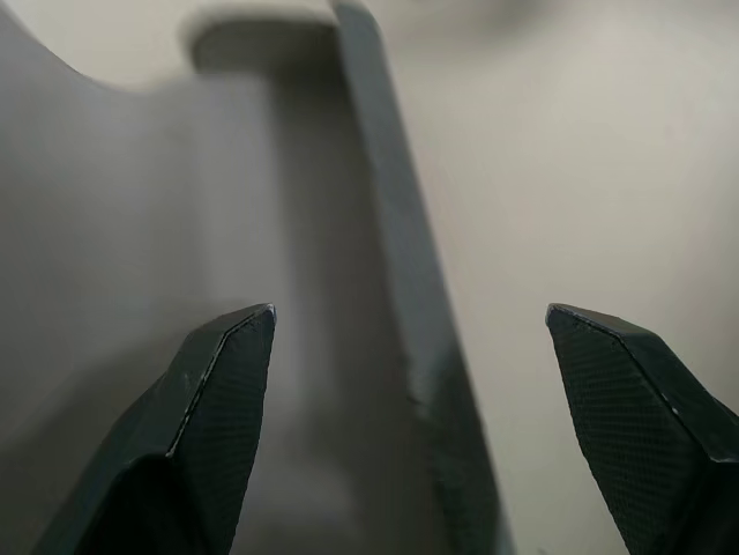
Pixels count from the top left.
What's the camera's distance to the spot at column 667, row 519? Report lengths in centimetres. 6.2cm
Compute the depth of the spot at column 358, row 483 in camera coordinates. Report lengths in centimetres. 10.1cm
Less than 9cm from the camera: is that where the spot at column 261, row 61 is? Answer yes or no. no
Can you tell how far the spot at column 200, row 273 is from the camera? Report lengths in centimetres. 12.3cm
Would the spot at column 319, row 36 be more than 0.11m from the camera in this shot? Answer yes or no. yes
